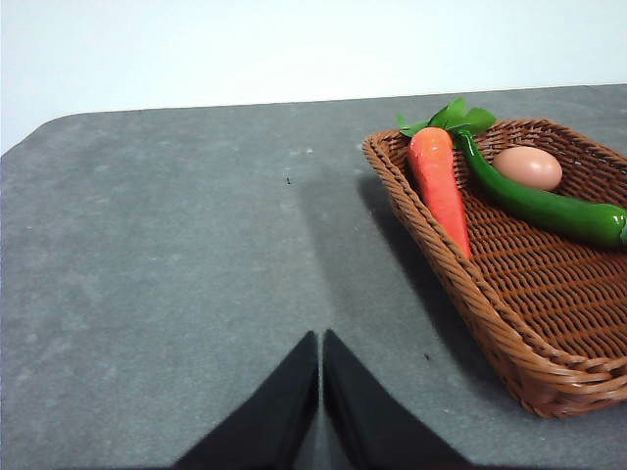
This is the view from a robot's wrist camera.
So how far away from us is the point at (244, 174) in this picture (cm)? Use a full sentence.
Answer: The range from the camera to the point at (244, 174) is 49.0 cm.
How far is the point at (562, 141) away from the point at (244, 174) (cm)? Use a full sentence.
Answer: The distance of the point at (562, 141) from the point at (244, 174) is about 31.8 cm.
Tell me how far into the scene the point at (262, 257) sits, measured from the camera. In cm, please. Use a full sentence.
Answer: From where the picture was taken, the point at (262, 257) is about 35.9 cm away.
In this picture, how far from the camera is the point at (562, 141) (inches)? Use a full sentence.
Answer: Looking through the camera, the point at (562, 141) is about 16.3 in away.
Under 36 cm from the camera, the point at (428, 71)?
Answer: No
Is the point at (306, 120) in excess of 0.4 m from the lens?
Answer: Yes
